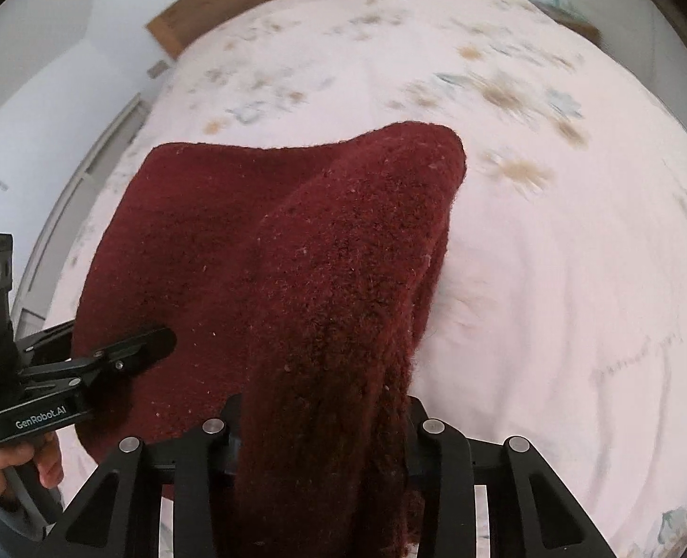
the point at (339, 168)-the point at (178, 505) closer to camera: The point at (178, 505)
the point at (536, 104) compared to the point at (376, 407), nearer: The point at (376, 407)
estimated depth of the point at (323, 364): 7.3cm
